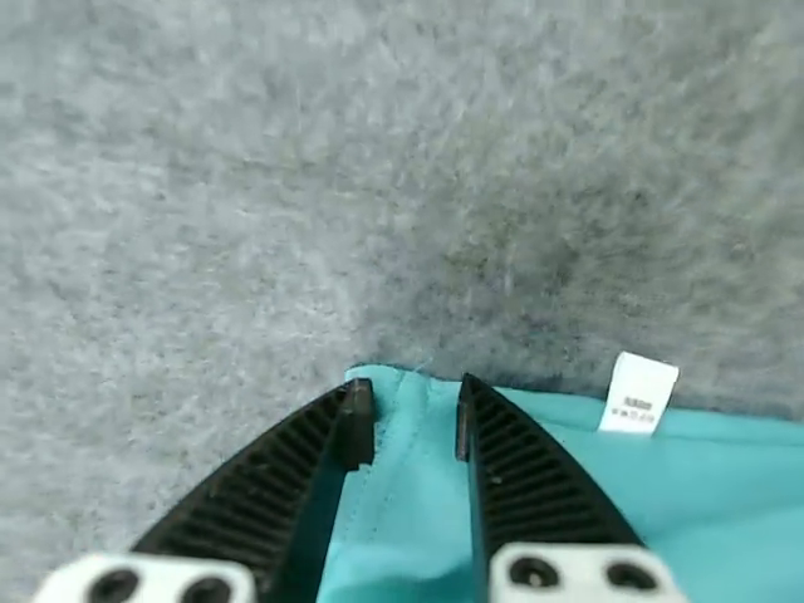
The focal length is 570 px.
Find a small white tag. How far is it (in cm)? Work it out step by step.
Location: (638, 393)
Endpoints: (628, 432), (649, 359)
Size in pixels = sqrt((649 - 628)^2 + (432 - 359)^2) = 76 px
Actual size ≈ 1.8 cm
Depth = focal length * actual size / size in pixels = 570 * 1.8 / 76 = 13.5 cm
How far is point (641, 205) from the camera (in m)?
0.116
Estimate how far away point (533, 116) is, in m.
0.109
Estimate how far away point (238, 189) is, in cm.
11.6
